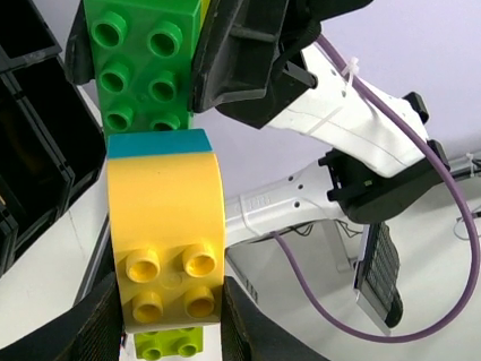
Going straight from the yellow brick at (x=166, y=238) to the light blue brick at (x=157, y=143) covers 30 mm.
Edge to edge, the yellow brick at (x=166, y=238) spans 31 mm.
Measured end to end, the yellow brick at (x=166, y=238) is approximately 54 mm.
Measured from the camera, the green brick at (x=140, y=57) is 131 mm away.
